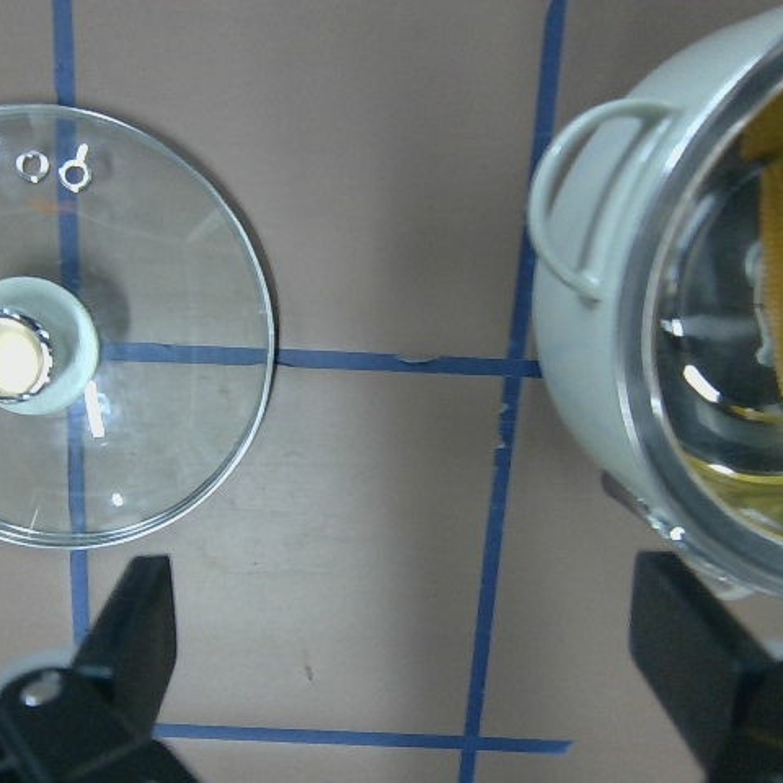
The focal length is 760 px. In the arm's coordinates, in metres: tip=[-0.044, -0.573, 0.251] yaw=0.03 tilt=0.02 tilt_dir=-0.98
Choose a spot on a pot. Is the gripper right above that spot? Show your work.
Pot: pixel (653, 341)
Where the gripper would land: (373, 354)
Offset right in the image: about 0.099 m
Offset up in the image: about 0.026 m
Image right, in the arm's axes = (cos(yaw), sin(yaw)) = (cos(0.03), sin(0.03)) = (1.000, 0.030)
Image up, in the arm's axes = (-sin(yaw), cos(yaw)) = (-0.030, 1.000)
Move = offset right * image right + offset up * image up = 0.099 * (1.000, 0.030) + 0.026 * (-0.030, 1.000) = (0.098, 0.029) m
Target = tip + move = (-0.044, -0.573) + (0.098, 0.029) = (0.054, -0.544) m
Length of the move = sqrt(0.098^2 + 0.029^2) = 0.102 m
Lined up (within 0.02 m)? 0.102 >= 0.02, so no
